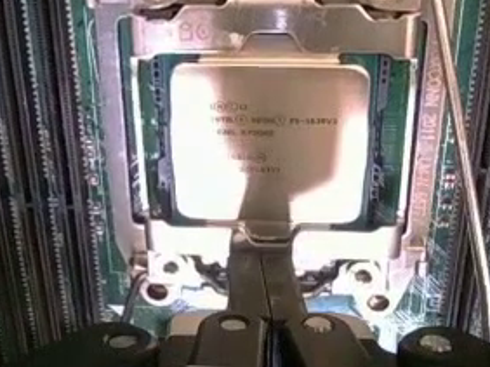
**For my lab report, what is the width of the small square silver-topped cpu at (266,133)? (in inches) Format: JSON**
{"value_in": 1.7}

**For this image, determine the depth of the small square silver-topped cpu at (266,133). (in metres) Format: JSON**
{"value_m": 0.149}

